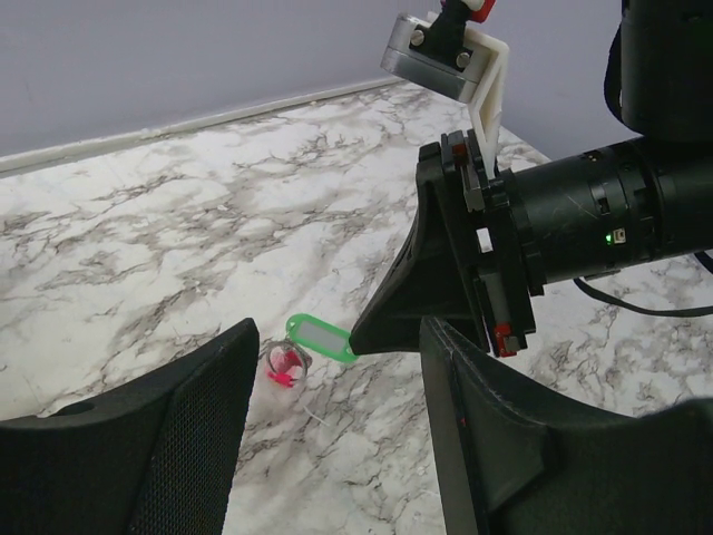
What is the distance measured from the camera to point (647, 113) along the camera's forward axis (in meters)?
0.159

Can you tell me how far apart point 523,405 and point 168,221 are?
0.463m

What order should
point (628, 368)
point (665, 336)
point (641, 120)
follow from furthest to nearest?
point (665, 336) → point (628, 368) → point (641, 120)

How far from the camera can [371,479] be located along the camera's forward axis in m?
0.336

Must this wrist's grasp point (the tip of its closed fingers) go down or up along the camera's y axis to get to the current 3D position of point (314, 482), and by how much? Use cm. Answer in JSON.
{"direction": "down", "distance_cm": 13.9}

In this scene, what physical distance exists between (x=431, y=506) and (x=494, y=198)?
0.860 feet

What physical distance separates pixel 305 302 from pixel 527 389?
1.177 feet

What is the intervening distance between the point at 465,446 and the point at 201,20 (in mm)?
597

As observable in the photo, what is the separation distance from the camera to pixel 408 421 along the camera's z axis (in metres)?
0.373

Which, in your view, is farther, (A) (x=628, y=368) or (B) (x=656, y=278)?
(B) (x=656, y=278)

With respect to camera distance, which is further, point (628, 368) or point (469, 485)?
point (628, 368)

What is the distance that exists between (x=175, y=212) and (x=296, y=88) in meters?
0.328

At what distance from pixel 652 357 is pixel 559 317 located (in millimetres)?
108

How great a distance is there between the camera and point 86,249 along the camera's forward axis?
1.385ft

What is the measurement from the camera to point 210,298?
415 millimetres

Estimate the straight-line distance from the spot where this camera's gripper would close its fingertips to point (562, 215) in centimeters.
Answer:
10.9

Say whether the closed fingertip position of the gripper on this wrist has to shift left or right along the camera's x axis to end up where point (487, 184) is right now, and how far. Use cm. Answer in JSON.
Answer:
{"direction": "right", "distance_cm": 5.7}

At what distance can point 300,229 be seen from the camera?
498 millimetres

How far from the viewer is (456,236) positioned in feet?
0.640

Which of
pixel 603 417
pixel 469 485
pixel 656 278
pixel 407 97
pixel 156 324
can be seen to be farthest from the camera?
pixel 407 97

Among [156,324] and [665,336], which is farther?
[665,336]

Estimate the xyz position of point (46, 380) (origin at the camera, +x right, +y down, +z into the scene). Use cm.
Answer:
(-24.4, 8.3, 33.6)

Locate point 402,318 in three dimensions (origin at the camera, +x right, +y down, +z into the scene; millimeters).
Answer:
(23, 24, 240)

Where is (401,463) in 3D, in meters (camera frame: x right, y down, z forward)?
(0.033, 0.152, 0.349)

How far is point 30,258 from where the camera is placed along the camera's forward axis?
40.3 cm

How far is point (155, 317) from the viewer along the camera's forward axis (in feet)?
1.280

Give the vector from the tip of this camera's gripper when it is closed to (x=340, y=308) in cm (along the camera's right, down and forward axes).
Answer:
(-1.3, 1.6, 28.7)
